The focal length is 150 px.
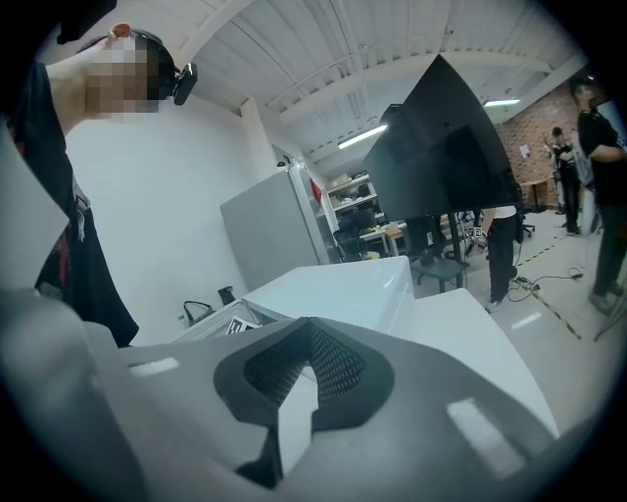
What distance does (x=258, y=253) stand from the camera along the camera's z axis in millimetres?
826

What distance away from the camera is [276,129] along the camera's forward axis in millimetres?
1601

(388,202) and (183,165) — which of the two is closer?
(183,165)

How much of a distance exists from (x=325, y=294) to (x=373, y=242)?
2728mm

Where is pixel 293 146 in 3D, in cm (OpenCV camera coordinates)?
(-28.6, -145.7, 191.9)

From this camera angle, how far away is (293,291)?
1.259 feet

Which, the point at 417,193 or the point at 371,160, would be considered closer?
the point at 417,193

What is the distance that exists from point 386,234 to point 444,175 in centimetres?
185.5

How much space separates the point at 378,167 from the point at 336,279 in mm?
1305

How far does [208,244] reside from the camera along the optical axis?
83.8cm

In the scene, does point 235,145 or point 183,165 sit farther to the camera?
point 235,145

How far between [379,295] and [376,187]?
148.0 cm

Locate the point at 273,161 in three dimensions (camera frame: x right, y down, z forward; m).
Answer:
(-0.396, -0.858, 1.352)

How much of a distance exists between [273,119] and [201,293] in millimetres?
2186

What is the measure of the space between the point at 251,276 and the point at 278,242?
0.294 meters

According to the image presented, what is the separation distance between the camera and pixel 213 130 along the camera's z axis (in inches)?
39.48

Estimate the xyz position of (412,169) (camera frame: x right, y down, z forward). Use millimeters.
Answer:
(680, -525, 829)

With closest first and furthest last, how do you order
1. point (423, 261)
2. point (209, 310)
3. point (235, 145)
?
point (209, 310), point (423, 261), point (235, 145)

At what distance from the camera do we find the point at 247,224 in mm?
809

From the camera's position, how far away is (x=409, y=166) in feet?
2.787

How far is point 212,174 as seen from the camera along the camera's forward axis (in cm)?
95.8

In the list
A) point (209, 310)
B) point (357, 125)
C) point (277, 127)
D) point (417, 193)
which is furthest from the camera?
point (357, 125)

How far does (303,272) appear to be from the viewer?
56.0 cm
